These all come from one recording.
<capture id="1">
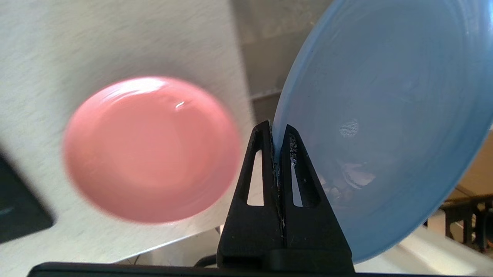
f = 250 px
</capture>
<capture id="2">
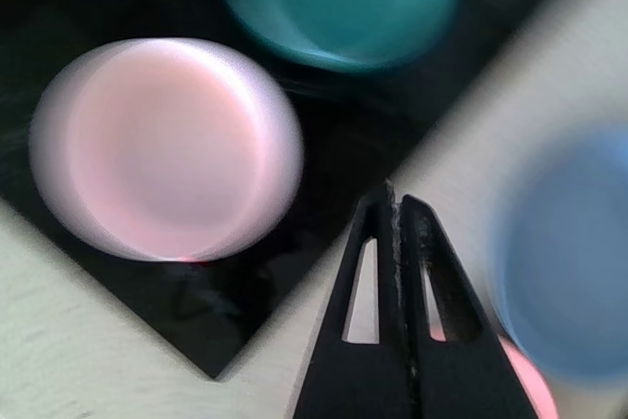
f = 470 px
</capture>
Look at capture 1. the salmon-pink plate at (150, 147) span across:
201 millimeters
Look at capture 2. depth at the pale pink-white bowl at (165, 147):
303 millimeters
